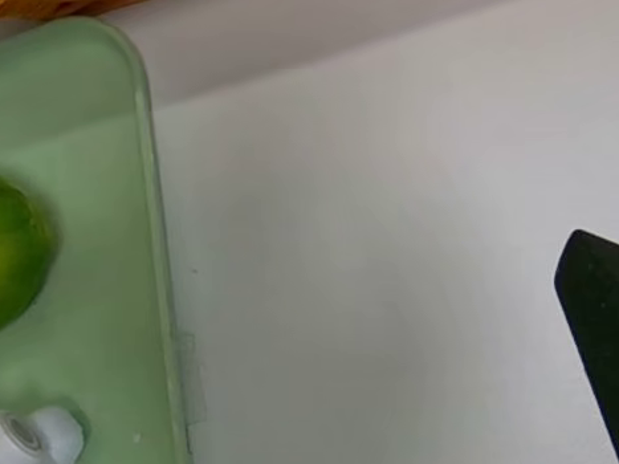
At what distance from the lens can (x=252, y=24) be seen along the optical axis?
33.2 centimetres

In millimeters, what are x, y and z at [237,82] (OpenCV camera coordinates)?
(-28, -55, 326)

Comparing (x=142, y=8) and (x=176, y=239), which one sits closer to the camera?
(x=176, y=239)

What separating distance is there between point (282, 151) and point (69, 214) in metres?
0.083

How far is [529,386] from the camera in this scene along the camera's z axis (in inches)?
10.61

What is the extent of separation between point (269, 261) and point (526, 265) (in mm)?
82

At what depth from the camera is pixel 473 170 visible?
0.968 ft

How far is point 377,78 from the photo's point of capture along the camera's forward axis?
0.314 metres

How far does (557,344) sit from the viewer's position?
27.2 centimetres

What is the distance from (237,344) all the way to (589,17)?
15.4cm

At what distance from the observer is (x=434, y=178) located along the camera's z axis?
29.7 centimetres

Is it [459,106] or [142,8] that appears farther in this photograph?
[142,8]

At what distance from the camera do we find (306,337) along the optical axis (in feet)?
0.949

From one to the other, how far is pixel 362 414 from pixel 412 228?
0.206 ft

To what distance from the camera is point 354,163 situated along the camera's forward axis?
1.001 ft

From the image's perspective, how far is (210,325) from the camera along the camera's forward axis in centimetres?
29.8

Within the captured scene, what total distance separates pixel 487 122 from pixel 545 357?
79 millimetres

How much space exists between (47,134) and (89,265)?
2.20 inches

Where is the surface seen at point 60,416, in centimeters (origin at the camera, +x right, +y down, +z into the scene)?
(-8.4, 6.2, 28.0)

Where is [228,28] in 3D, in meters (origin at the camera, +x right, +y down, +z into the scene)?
(-0.032, -0.077, 0.334)
